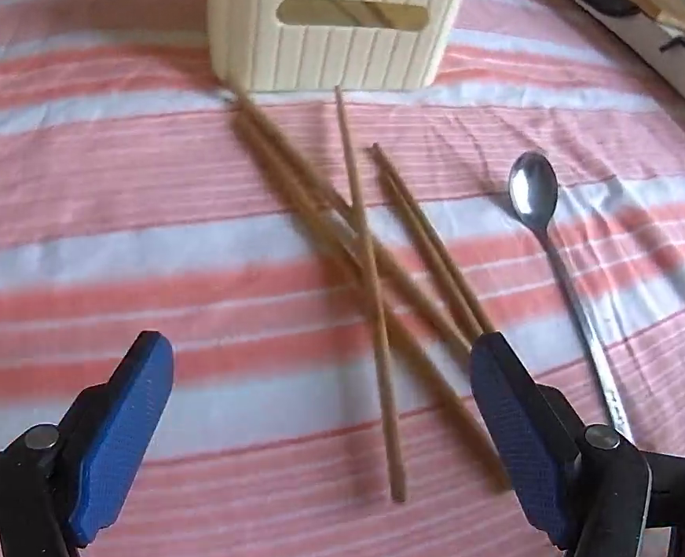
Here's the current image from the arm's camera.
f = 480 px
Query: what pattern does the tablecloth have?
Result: it has stripes in pink, red and white.
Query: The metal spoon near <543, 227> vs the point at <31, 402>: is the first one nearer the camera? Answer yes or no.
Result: No.
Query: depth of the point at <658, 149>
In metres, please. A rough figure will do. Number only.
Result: 0.35
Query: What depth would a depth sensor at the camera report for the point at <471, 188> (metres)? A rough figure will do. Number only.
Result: 0.27
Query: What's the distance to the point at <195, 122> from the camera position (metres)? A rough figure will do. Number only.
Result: 0.25
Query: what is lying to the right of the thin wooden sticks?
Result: a shiny metal spoon is lying to the right of them.
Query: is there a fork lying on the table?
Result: no, there isn't
